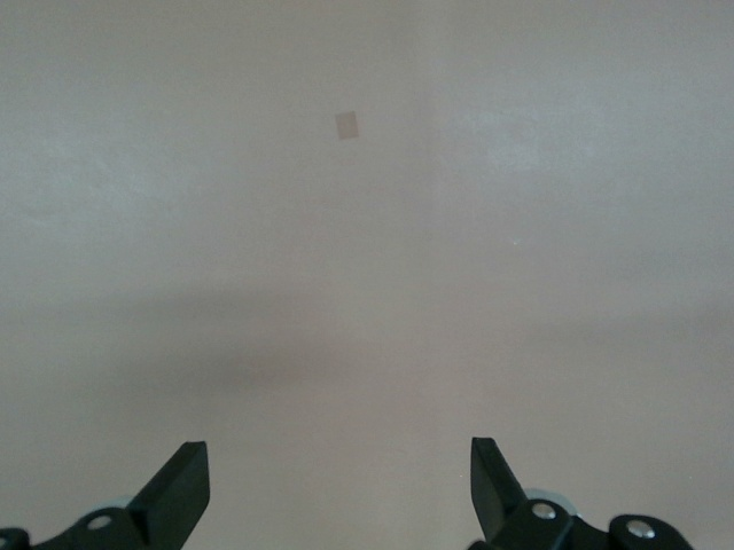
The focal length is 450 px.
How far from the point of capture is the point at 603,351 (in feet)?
1.85

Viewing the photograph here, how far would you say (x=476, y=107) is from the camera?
51.3cm

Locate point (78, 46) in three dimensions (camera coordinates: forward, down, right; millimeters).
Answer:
(500, -265, -331)

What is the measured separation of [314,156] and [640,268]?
0.42m

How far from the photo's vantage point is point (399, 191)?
0.53 meters

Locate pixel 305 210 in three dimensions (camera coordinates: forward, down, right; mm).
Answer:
(532, -83, -78)

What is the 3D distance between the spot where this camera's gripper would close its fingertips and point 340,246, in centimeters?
39.0

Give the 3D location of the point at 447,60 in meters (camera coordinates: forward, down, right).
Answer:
(0.504, -0.251, 0.088)

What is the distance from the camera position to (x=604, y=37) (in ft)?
1.64

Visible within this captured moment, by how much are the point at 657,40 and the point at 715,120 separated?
0.381 feet

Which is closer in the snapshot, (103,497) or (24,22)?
(24,22)

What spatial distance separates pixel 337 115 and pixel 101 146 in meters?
0.28

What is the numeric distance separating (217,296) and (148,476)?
0.27 m

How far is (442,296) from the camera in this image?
0.55 meters

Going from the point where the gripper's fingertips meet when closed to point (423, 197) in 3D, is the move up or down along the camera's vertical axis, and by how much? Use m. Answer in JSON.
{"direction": "up", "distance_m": 0.160}

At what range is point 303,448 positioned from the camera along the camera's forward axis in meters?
0.58

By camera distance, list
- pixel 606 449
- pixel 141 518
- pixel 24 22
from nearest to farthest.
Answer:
pixel 141 518 < pixel 24 22 < pixel 606 449

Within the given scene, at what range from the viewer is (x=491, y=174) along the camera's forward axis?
1.725 feet

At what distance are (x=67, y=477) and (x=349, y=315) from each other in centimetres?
44.1

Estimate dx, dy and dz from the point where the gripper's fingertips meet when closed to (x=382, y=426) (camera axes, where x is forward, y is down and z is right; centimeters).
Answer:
(41.6, 13.0, 2.6)

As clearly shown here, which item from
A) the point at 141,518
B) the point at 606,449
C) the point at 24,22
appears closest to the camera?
the point at 141,518

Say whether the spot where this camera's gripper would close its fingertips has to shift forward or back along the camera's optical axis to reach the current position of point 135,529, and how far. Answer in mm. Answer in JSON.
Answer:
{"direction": "back", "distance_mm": 62}

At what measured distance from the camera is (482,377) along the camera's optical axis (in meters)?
0.57

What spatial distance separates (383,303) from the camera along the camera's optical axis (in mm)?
552

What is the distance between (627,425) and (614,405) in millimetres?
36

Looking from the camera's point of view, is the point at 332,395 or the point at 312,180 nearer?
the point at 312,180

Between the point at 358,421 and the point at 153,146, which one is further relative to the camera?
the point at 358,421
